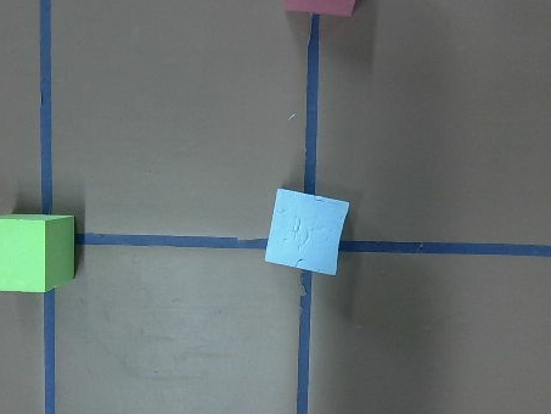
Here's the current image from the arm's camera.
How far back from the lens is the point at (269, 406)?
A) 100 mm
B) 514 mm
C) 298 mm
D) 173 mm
B) 514 mm

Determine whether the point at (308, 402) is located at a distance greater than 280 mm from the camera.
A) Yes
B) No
A) Yes

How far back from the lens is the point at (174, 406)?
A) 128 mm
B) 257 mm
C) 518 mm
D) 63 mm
C) 518 mm

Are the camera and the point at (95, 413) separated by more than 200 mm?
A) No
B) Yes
B) Yes

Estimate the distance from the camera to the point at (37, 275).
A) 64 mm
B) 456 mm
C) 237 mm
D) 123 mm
B) 456 mm

